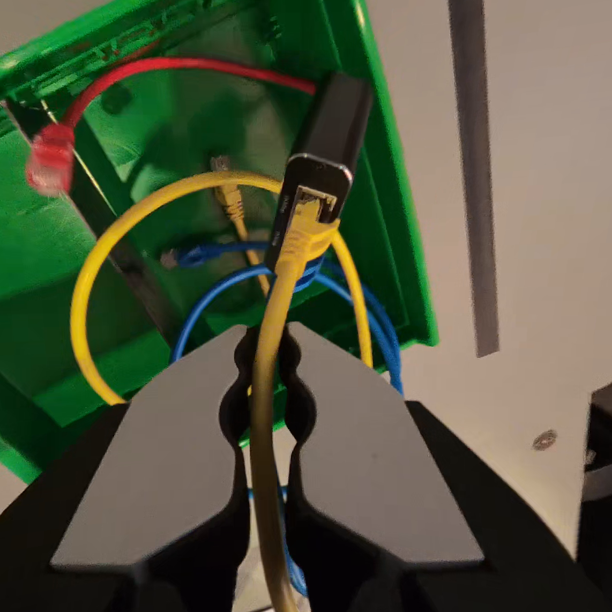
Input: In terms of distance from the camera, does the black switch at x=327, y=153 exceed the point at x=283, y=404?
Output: no
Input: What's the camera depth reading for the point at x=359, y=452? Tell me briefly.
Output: About 8.1 centimetres from the camera.
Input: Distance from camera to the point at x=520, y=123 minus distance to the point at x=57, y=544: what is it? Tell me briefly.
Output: About 29.0 centimetres further away.
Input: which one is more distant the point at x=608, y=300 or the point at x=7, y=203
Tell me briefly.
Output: The point at x=608, y=300 lies farther out.
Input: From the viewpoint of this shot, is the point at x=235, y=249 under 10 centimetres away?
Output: no
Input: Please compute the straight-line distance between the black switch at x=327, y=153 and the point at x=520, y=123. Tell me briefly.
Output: Somewhere around 27.1 centimetres.
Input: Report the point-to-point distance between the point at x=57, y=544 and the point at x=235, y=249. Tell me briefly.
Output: It's about 24.2 centimetres.
